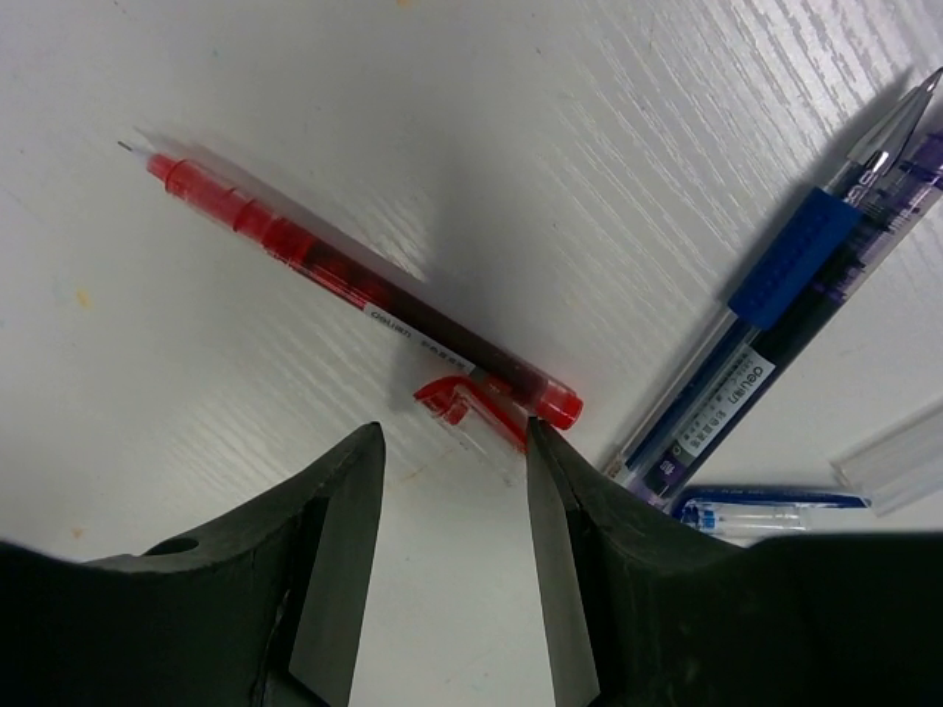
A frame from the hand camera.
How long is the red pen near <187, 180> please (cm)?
Approximately 12.7 centimeters.

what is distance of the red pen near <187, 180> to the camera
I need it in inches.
Approximately 5.2 inches.

